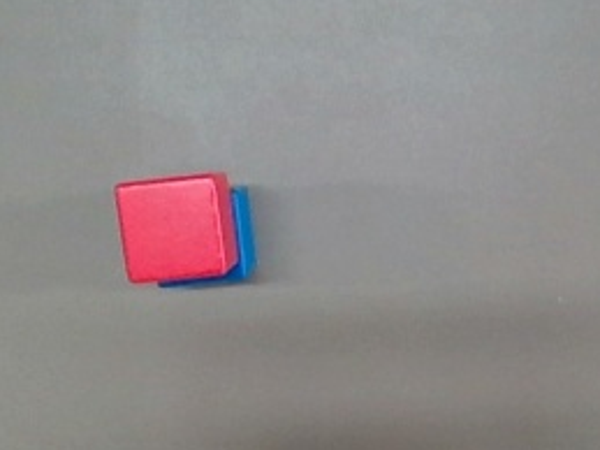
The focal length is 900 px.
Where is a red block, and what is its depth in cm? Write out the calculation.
Position in the image: (179, 237)
Edge pixels: (122, 234), (232, 223)
Size in the image = √((232 - 122)² + (234 - 223)²) = 111 px
Real size ≈ 5.4 cm
Depth = focal length · real size / size in the image = 900 · 5.4 / 111 = 43.8 cm
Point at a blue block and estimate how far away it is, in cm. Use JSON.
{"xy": [242, 230], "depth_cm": 49.6}
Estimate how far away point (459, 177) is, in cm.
52.8
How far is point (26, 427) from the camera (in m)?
0.549
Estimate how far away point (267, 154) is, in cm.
52.5
